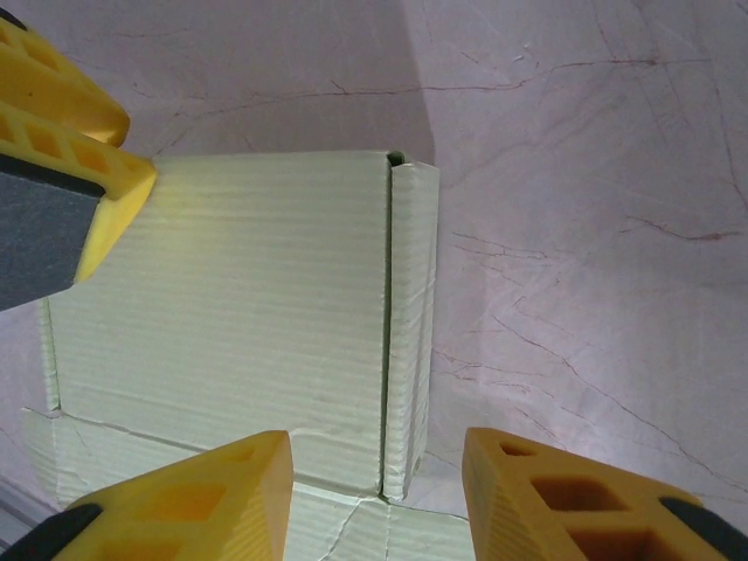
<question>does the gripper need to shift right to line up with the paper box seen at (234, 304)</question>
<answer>no</answer>
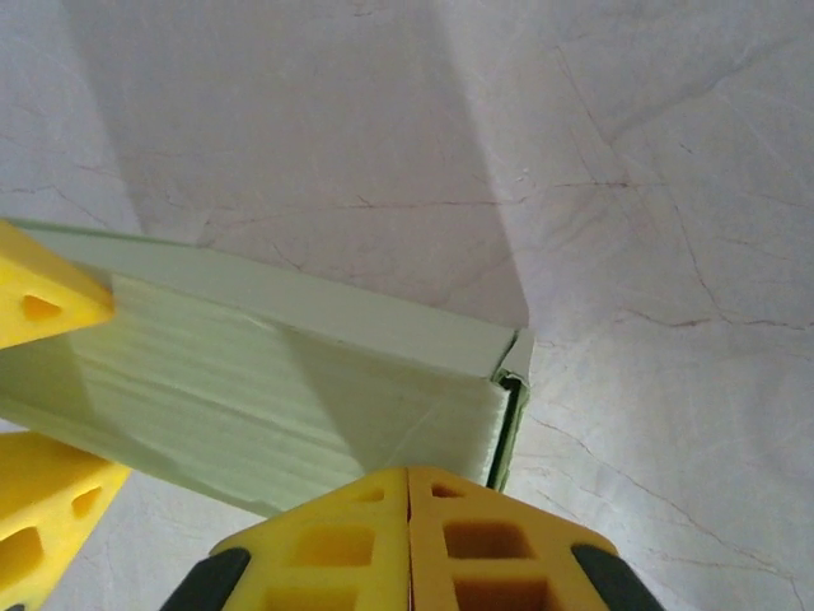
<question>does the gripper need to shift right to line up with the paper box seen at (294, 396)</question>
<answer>no</answer>
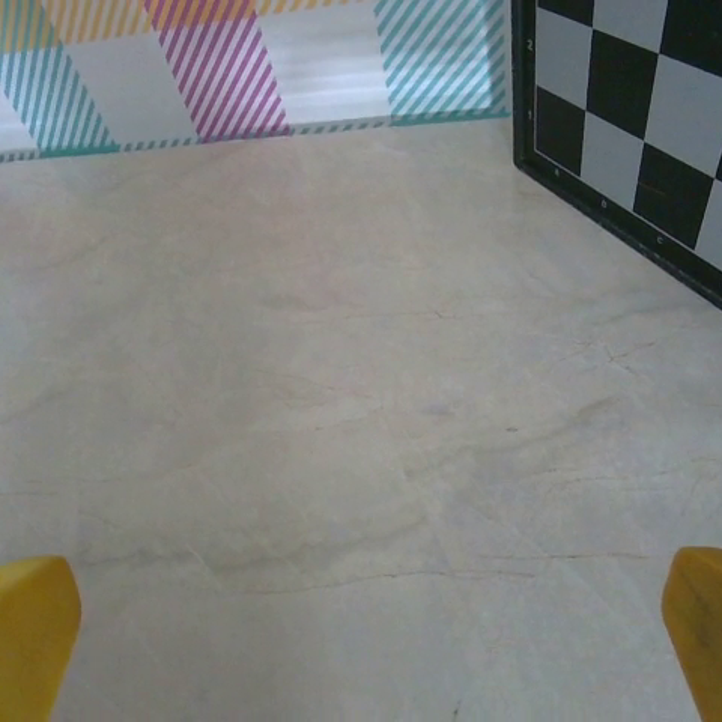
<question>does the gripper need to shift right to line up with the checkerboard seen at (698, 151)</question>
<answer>yes</answer>
